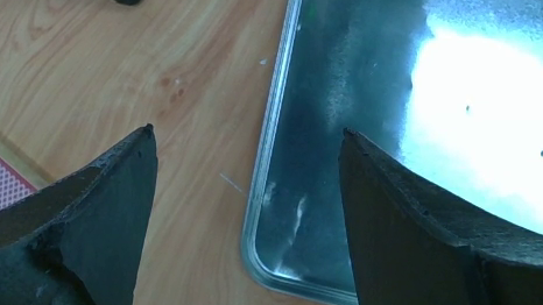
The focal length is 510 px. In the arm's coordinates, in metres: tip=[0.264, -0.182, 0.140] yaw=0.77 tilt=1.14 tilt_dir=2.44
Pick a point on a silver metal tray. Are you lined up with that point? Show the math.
Silver metal tray: pixel (484, 64)
Spot straight below the gripper: (295, 168)
Offset right in the picture ≈ 0.100 m
Offset up in the picture ≈ 0.053 m
Picture right, in the arm's axes = (cos(yaw), sin(yaw)) = (cos(0.77), sin(0.77)) = (0.718, 0.696)
Picture up, in the arm's axes = (-sin(yaw), cos(yaw)) = (-0.696, 0.718)
Move = offset right × picture right + offset up × picture up = 0.100 × (0.718, 0.696) + 0.053 × (-0.696, 0.718) = (0.035, 0.108) m
New position = tip + move = (0.264, -0.182) + (0.035, 0.108) = (0.299, -0.074) m
Length of the move = √(0.035² + 0.108²) = 0.114 m
Lined up (within 0.02 m)? 0.114 ≥ 0.02, so no
